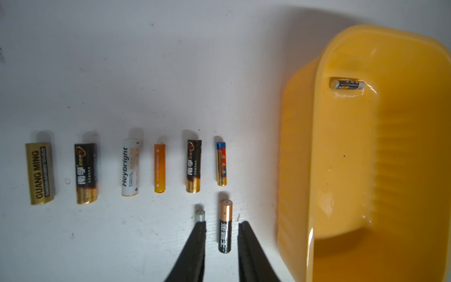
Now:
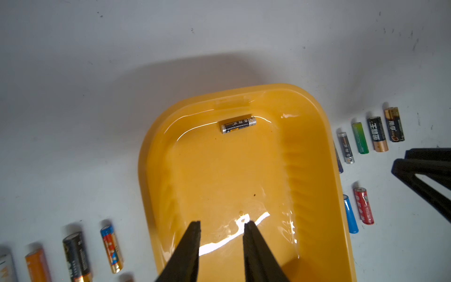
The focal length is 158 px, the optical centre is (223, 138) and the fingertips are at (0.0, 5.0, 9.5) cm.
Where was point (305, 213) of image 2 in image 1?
[390, 183]
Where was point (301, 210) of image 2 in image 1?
[385, 180]
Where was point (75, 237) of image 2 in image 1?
[199, 140]
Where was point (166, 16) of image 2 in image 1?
out of view
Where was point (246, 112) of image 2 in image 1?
[353, 74]
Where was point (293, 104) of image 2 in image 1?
[426, 68]
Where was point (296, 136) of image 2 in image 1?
[403, 107]
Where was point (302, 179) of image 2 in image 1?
[398, 150]
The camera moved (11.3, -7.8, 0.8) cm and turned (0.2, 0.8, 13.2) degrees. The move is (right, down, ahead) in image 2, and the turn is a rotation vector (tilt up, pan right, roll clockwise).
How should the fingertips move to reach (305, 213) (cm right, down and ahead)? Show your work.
In image 1: (390, 183)
Lens distortion: small
Corrected for the turn = (390, 183) rotated by (-0.2, -0.8, -13.2) degrees = (391, 144)
Disparity in x = 391 - 305 = 86 px
Pixels from centre = 391 - 223 = 168 px
Depth = (focal length · move right - pixels from centre · move ahead) / disparity = (158 · 11.3 - 168 · 0.8) / 86 = (1785.4 - 134.4) / 86 = 1651 / 86 = 19.2 cm
Right of the camera ≈ 9.9 cm
Down from the camera ≈ 8.6 cm
Offset = (right, down, depth) - fingertips = (9.9, 8.6, 19.2) - (0.0, 5.0, 9.5) = (9.9, 3.6, 9.7) cm
Between the fingers? no
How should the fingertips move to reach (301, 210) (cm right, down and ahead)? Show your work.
In image 1: (385, 180)
Lens distortion: small
Corrected for the turn = (385, 180) rotated by (-0.2, -0.8, -13.2) degrees = (386, 143)
Disparity in x = 386 - 301 = 85 px
Pixels from centre = 386 - 223 = 163 px
Depth = (focal length · move right - pixels from centre · move ahead) / disparity = (158 · 11.3 - 163 · 0.8) / 85 = (1785.4 - 130.4) / 85 = 1655 / 85 = 19.5 cm
Right of the camera ≈ 9.7 cm
Down from the camera ≈ 8.3 cm
Offset = (right, down, depth) - fingertips = (9.7, 8.3, 19.5) - (0.0, 5.0, 9.5) = (9.7, 3.3, 10.0) cm
Between the fingers? no
